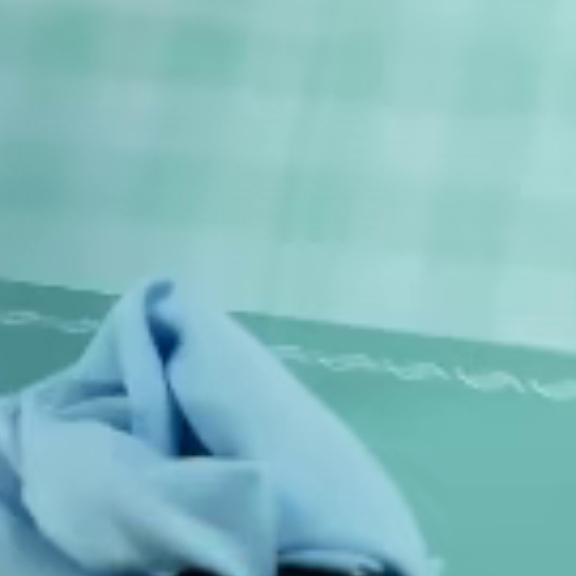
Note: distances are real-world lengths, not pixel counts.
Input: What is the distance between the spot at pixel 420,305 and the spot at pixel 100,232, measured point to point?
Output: 17.6 cm
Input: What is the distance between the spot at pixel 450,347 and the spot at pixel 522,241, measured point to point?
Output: 6.7 cm
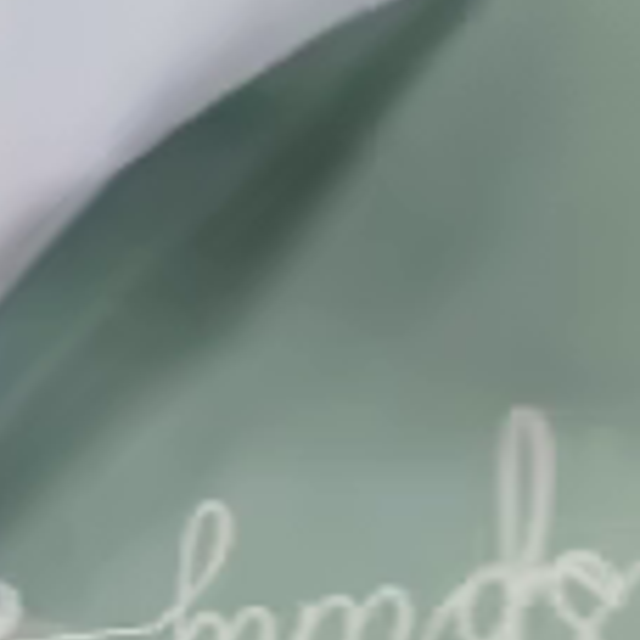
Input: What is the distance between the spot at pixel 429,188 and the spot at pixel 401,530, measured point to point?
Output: 6.1 cm
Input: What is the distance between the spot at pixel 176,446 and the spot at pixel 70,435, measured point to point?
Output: 2.6 cm
